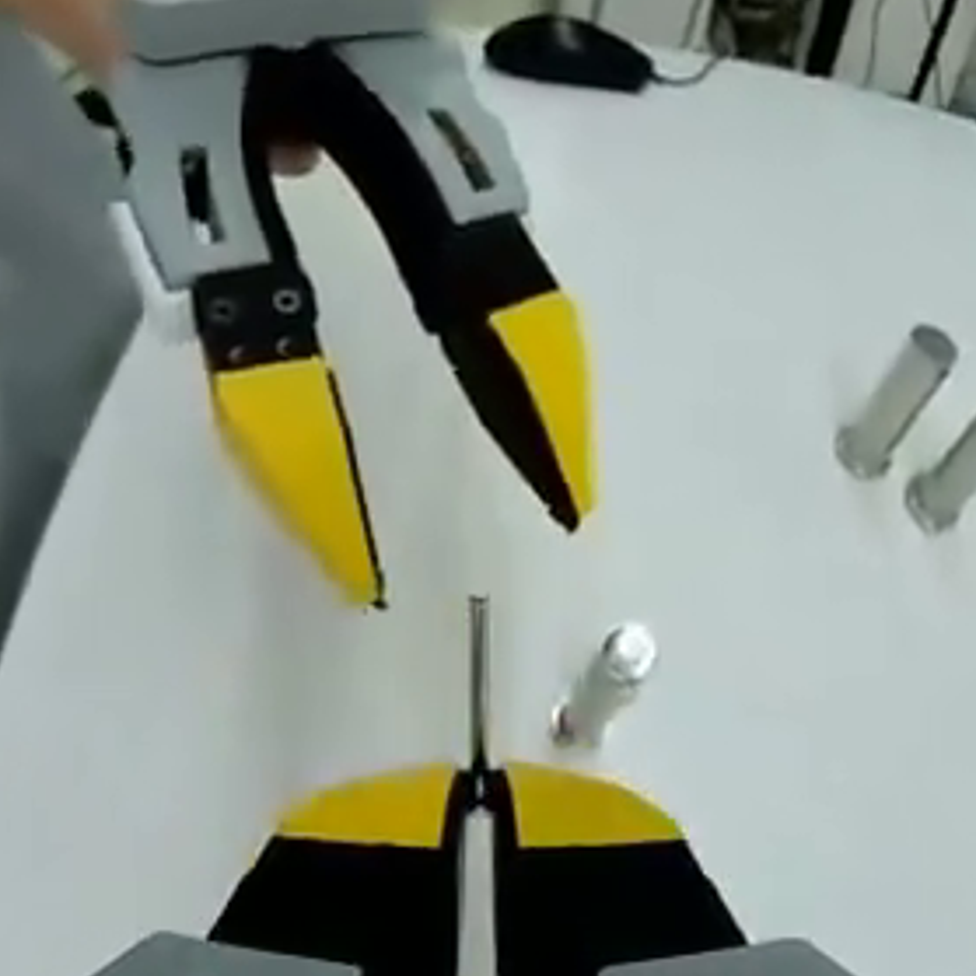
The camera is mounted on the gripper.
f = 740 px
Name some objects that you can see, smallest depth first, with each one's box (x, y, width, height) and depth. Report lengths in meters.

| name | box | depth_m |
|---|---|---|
| silver metal cylinder | [549, 623, 109, 126] | 0.150 |
| silver metal cylinder | [836, 325, 123, 154] | 0.248 |
| black computer mouse | [483, 14, 171, 80] | 0.423 |

